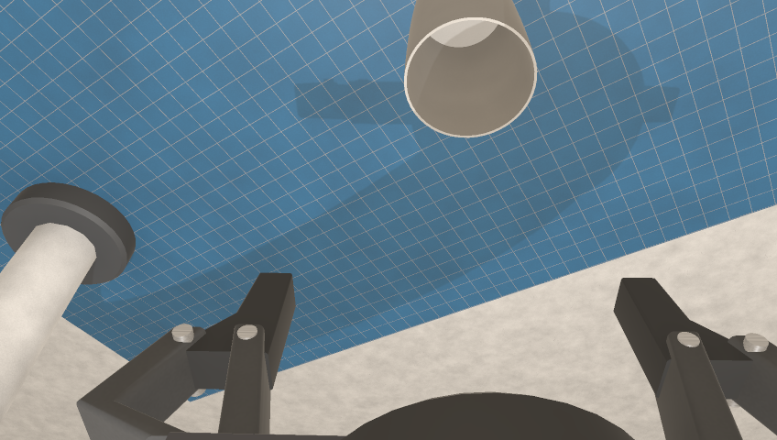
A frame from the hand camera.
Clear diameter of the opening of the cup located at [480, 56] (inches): 2.1
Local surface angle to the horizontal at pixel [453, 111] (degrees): 89
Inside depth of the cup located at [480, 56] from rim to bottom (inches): 3.3
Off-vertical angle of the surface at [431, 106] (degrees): 1
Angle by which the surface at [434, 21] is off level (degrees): 90
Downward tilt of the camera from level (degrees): 48
